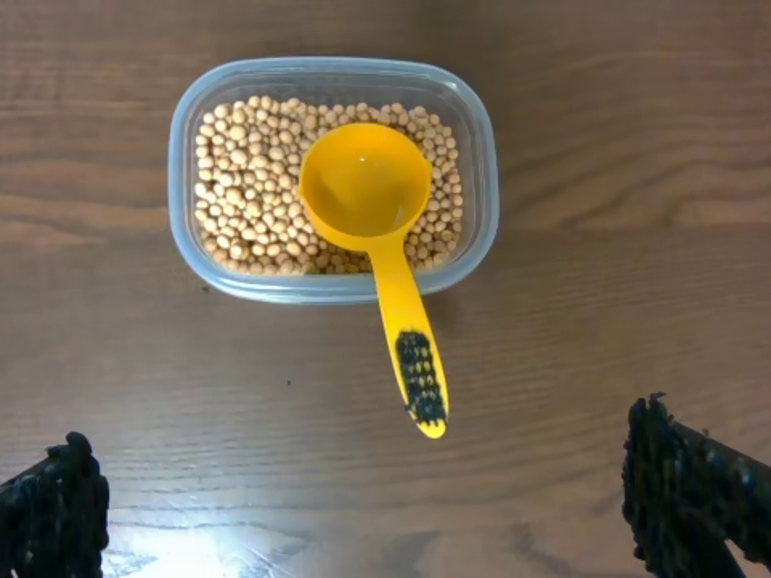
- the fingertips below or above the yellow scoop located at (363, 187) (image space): below
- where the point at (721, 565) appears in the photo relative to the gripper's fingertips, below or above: below
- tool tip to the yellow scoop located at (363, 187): 19.7 centimeters
